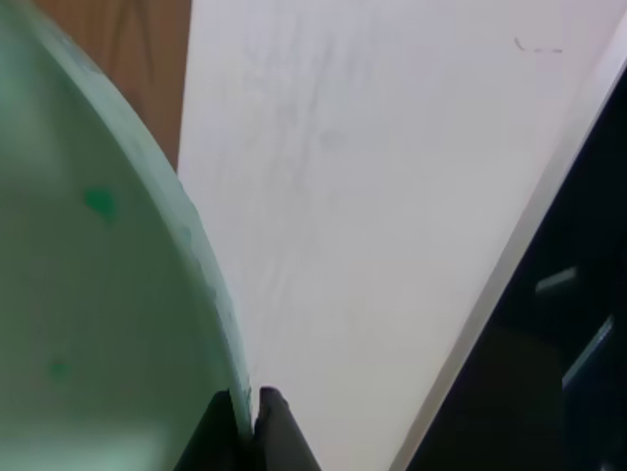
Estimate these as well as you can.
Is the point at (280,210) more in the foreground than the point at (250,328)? yes
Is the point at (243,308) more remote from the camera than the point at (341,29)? yes
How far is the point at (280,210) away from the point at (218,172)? 0.079 meters
